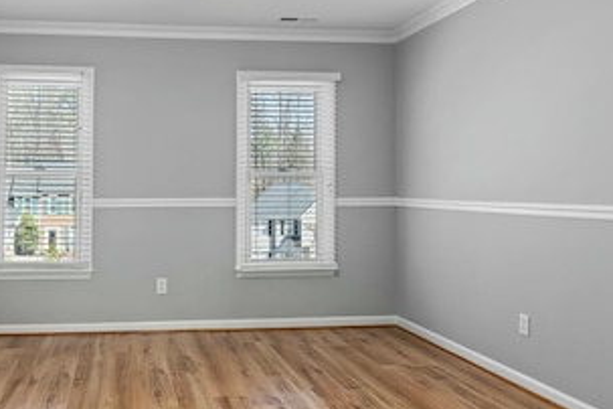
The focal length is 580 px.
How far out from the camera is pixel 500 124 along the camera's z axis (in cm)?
403

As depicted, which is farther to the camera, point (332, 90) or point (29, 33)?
point (332, 90)

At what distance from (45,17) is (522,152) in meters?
3.50

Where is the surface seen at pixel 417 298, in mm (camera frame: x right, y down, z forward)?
(847, 772, 5013)

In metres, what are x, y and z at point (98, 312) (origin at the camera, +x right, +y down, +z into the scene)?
(-1.71, 0.89, 4.47)

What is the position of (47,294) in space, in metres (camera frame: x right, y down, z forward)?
(-2.10, 0.73, 4.35)

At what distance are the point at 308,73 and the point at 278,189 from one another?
3.32ft

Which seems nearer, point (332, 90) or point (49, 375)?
point (49, 375)

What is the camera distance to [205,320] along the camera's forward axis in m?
4.75

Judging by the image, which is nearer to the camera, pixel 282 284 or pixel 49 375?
pixel 49 375

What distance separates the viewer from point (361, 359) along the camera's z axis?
4185 mm

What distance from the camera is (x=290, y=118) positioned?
5.08m

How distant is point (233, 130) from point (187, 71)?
0.63 meters

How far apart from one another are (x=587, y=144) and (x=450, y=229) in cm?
134

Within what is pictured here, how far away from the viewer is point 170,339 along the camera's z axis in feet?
14.5

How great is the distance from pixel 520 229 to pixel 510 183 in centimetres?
30

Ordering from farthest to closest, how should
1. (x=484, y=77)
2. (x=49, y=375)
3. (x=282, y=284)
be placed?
1. (x=282, y=284)
2. (x=484, y=77)
3. (x=49, y=375)

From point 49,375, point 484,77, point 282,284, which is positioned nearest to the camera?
point 49,375

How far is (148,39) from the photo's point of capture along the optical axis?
4.62m

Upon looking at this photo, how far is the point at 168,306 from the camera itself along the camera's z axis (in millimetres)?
4676

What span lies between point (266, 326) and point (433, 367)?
4.69 ft

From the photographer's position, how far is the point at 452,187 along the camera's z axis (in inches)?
179

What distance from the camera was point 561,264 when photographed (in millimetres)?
3544
